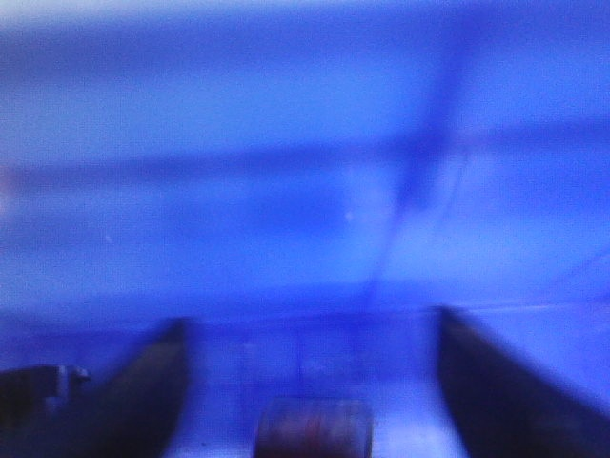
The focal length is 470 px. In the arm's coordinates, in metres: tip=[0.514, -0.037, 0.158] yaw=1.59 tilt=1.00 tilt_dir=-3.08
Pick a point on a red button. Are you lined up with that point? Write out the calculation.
Red button: pixel (315, 427)
Going straight down, the gripper lands at: (311, 346)
Offset right in the picture ≈ -0.003 m
Offset up in the picture ≈ -0.007 m
Picture right, in the arm's axes = (cos(yaw), sin(yaw)) = (cos(1.59), sin(1.59)) = (-0.019, 1.000)
Picture up, in the arm's axes = (-sin(yaw), cos(yaw)) = (-1.000, -0.019)
Move = offset right × picture right + offset up × picture up = -0.003 × (-0.019, 1.000) + (-0.007) × (-1.000, -0.019) = (0.007, -0.003) m
Goal = tip + move = (0.514, -0.037) + (0.007, -0.003) = (0.521, -0.040) m
Length of the move = √(0.007² + (-0.003)²) = 0.008 m
Lined up (within 0.02 m)? 0.008 < 0.02, so yes
